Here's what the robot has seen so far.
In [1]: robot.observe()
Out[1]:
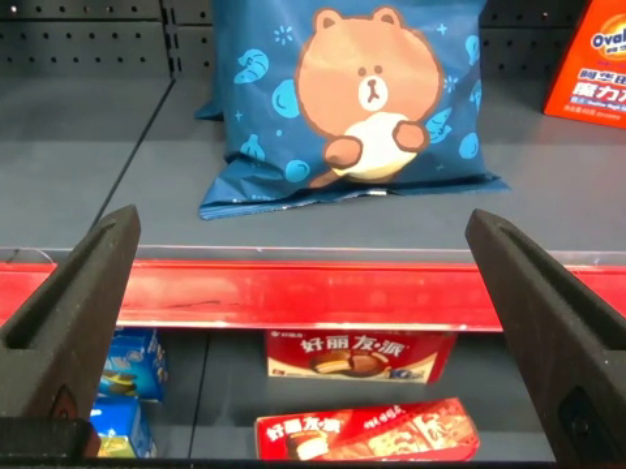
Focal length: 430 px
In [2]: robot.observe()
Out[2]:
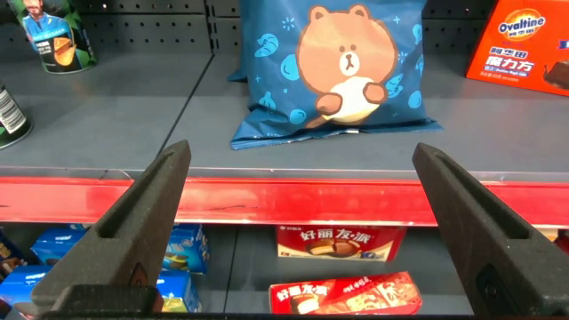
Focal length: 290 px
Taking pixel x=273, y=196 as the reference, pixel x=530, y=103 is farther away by 96 mm.
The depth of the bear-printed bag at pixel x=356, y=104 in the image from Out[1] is 269 mm.
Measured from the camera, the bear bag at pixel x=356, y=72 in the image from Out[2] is 265 mm away.
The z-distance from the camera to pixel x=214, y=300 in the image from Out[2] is 572 mm.
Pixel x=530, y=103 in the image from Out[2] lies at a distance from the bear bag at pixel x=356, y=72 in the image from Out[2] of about 246 mm.
